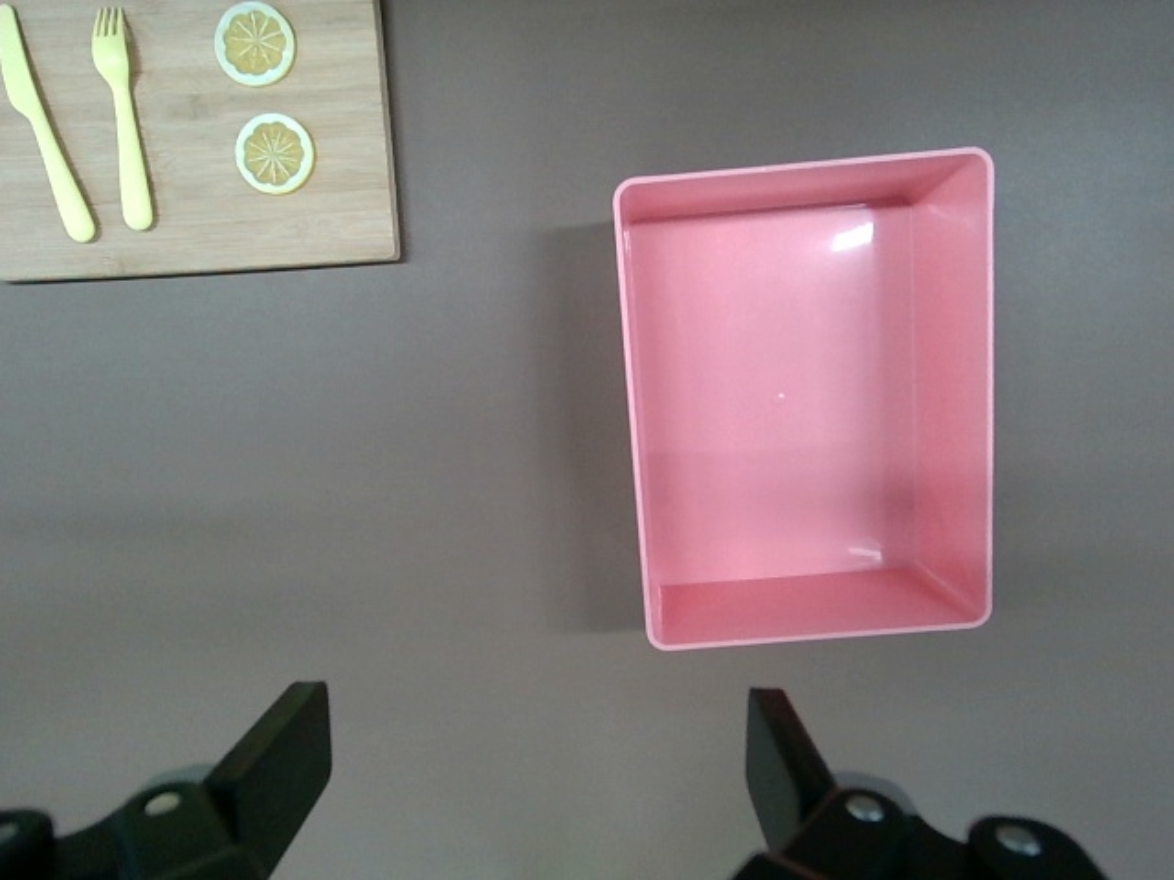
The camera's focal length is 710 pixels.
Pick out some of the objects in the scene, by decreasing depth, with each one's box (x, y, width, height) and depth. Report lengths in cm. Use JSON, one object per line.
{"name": "pink plastic bin", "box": [615, 148, 377, 501], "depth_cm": 55.7}
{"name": "wooden cutting board", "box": [0, 0, 400, 280], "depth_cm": 54.5}
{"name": "lemon slice", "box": [235, 114, 81, 80], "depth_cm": 53.6}
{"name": "lemon slice", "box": [215, 2, 80, 84], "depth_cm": 52.6}
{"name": "yellow fork", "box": [92, 7, 62, 224], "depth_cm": 52.3}

